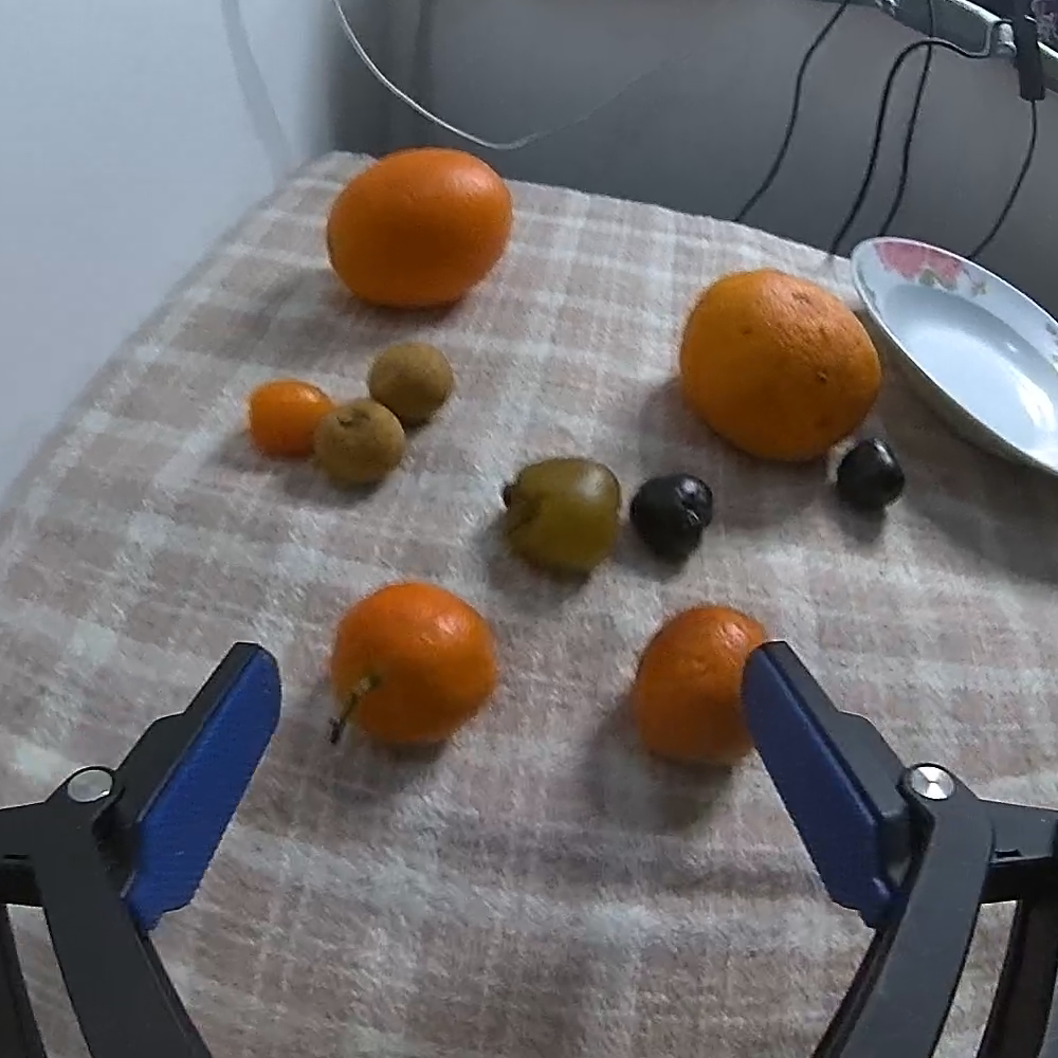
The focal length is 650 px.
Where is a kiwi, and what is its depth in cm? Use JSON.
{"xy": [565, 513], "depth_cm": 16.9}
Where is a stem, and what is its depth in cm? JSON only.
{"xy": [361, 692], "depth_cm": 12.7}
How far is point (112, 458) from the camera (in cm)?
18.9
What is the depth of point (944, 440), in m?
0.242
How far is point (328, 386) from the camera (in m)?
0.226
